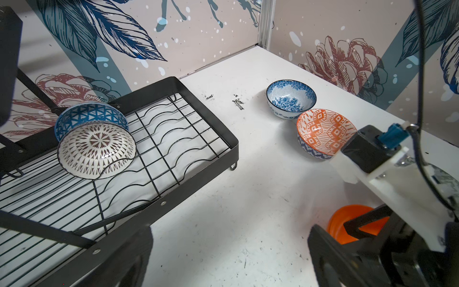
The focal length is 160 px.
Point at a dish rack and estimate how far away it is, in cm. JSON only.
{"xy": [69, 218], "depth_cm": 27.3}
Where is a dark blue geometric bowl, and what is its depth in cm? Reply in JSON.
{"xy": [83, 113], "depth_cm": 30.1}
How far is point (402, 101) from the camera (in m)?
0.448
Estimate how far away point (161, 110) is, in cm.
42.5
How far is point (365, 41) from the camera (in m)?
0.450
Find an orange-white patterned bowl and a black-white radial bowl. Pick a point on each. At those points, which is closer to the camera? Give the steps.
Orange-white patterned bowl: at (325, 129), depth ≈ 37.0 cm
Black-white radial bowl: at (96, 150), depth ≈ 33.0 cm
Depths: 33.0 < 37.0
Closer to the camera: black-white radial bowl
